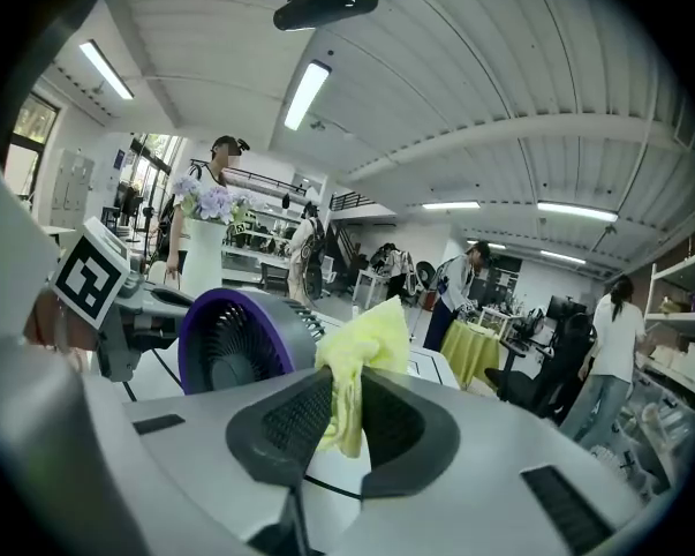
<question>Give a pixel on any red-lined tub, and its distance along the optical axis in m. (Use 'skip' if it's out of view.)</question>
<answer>skip</answer>
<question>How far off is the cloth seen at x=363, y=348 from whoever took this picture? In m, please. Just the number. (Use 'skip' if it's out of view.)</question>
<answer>0.08</answer>
